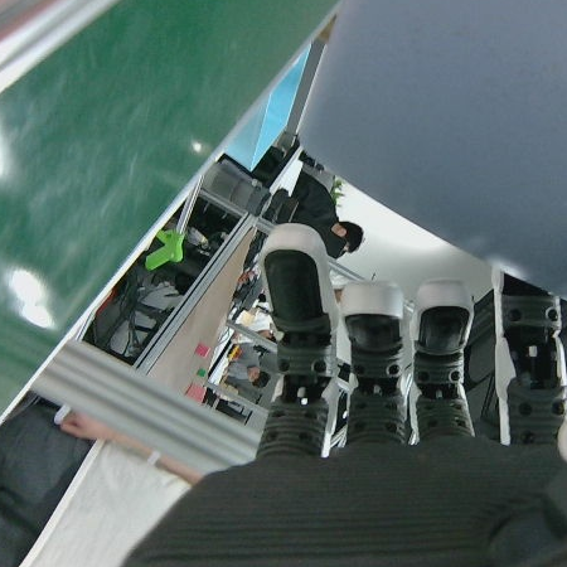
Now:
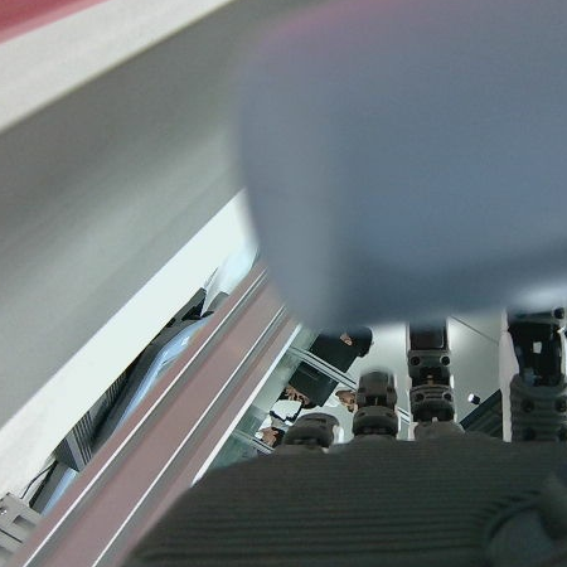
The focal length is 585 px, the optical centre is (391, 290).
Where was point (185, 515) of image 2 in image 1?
on the gripper
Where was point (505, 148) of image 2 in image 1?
out of view
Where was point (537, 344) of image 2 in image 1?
moved
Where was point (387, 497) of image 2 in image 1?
on the gripper
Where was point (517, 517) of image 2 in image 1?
on the gripper
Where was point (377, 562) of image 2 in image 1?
on the gripper
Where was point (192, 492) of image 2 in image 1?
on the gripper
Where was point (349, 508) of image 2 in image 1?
on the gripper
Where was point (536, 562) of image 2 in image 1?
on the gripper
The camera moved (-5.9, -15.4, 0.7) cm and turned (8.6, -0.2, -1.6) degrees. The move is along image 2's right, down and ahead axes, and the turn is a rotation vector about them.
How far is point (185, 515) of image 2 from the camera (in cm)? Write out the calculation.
Match in image 1: it moves with the camera, so can't triangulate
Estimated depth ≈ 7.7 cm
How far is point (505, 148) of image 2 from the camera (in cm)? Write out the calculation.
Match in image 1: out of view, so can't triangulate
Estimated depth ≈ 12.3 cm
